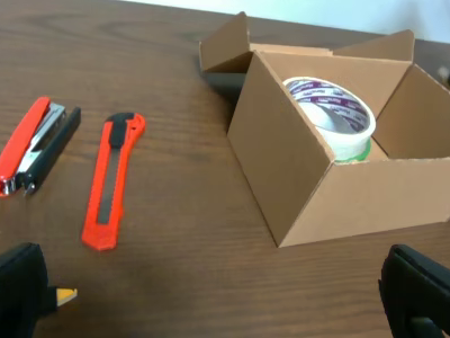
**In an unaltered print of this photo, which half, right or left, should you tell a friend to check for the orange-red box cutter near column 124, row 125?
A: right
B: left**
B

**From the camera's view, the space between the orange-red box cutter and the roll lies on which side of the orange-red box cutter, left or right?
A: right
B: left**
A

**Which way should the roll be pushed to move it toward the nearest side edge of the photo, left or right?
A: left
B: right**
B

